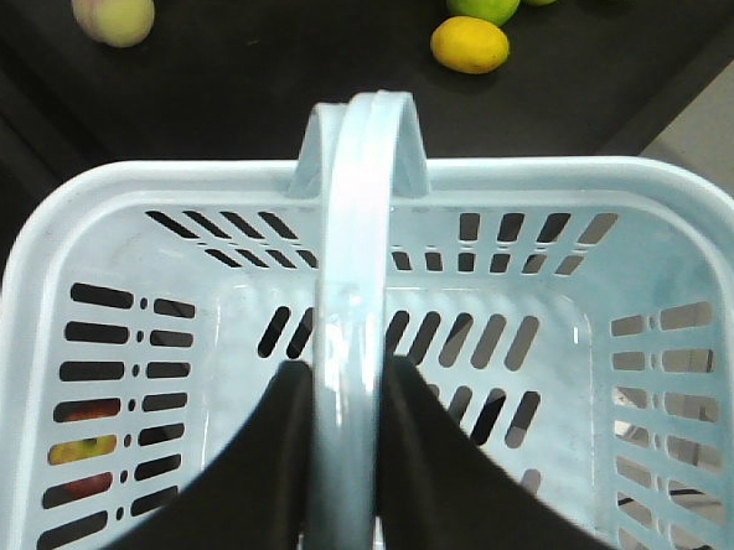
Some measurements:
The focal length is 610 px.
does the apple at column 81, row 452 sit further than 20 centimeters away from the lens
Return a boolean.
true

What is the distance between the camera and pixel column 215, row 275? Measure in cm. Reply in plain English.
The depth of pixel column 215, row 275 is 33.5 centimeters.

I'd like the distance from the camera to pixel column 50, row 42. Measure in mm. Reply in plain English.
In this image, the depth of pixel column 50, row 42 is roughly 655 millimeters.

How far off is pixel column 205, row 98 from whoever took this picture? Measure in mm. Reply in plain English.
In this image, the depth of pixel column 205, row 98 is roughly 643 millimeters.

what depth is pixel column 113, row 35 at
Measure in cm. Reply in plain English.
From where the picture was taken, pixel column 113, row 35 is about 61.8 centimeters away.

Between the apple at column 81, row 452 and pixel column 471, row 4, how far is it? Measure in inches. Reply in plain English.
As the crow flies, pixel column 471, row 4 to the apple at column 81, row 452 is 22.4 inches.

